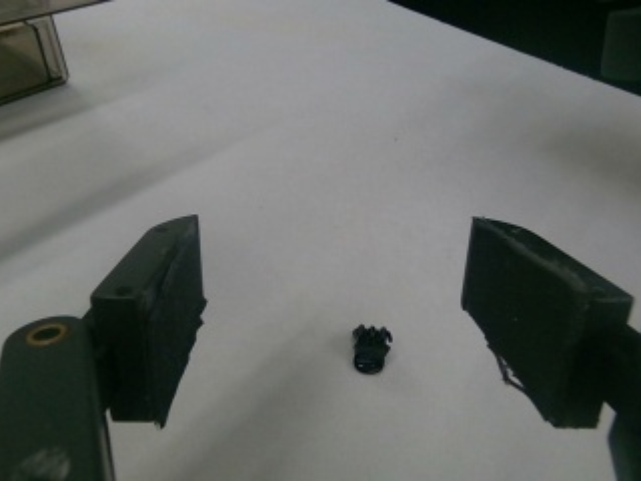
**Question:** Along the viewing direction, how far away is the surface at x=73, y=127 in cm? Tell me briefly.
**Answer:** Around 20.7cm.

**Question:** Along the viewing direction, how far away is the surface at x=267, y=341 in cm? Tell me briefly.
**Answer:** Around 14.5cm.

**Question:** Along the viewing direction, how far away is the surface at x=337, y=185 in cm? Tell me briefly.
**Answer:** Around 20.8cm.

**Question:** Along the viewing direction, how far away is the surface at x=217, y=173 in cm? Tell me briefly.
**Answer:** Around 20.0cm.

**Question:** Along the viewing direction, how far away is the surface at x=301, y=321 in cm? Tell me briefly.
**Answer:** Around 15.3cm.

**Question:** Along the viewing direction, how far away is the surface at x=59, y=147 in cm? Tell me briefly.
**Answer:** Around 19.5cm.

